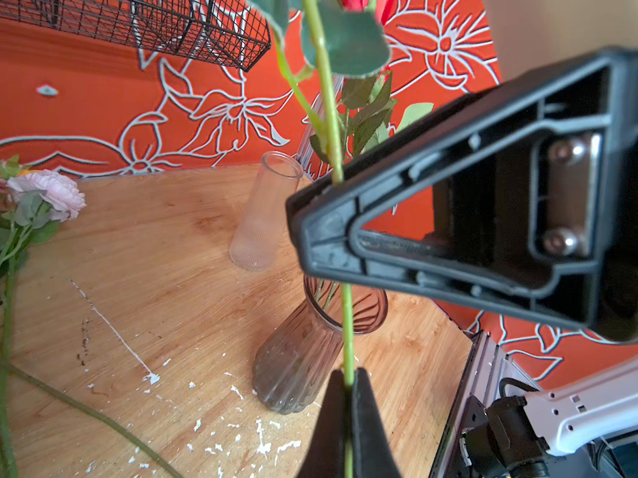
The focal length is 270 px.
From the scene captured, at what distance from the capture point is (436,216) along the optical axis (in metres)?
0.11

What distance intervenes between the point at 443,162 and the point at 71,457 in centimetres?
41.6

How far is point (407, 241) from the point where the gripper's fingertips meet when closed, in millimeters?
53

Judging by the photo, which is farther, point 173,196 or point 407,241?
point 173,196

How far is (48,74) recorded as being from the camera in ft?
1.37

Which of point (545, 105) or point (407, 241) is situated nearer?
point (545, 105)

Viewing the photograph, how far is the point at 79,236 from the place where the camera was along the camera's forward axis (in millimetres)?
443

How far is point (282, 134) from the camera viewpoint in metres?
0.80

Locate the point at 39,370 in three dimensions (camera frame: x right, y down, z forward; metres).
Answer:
(-0.299, 0.132, 0.329)

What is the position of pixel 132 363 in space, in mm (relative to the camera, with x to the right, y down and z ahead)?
(-227, 142, 362)

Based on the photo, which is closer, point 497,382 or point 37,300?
point 37,300

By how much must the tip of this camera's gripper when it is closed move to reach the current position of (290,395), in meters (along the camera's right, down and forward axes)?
(-0.043, 0.134, 0.251)

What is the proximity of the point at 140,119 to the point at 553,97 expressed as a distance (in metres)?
0.64

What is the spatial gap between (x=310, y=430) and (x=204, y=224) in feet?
1.27

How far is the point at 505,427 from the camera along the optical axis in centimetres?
36.3

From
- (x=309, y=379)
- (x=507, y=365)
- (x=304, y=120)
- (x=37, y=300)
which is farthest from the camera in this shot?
(x=304, y=120)

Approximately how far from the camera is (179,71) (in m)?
0.52

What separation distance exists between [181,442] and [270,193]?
30.9 centimetres

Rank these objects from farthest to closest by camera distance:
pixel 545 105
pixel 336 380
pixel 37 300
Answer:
pixel 37 300 > pixel 336 380 > pixel 545 105

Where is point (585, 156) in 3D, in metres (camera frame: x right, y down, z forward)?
(0.065, -0.019, 0.057)

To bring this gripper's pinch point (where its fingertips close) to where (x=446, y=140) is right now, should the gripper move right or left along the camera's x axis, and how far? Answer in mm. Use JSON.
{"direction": "right", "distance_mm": 21}

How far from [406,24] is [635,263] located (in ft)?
2.44

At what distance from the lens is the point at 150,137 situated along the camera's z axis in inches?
22.20

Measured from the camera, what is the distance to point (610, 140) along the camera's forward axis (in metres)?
0.06

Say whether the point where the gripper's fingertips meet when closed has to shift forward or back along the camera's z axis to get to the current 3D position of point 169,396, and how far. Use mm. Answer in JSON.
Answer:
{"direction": "forward", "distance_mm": 257}

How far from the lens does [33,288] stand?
0.38m

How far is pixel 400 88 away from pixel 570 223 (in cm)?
70.6
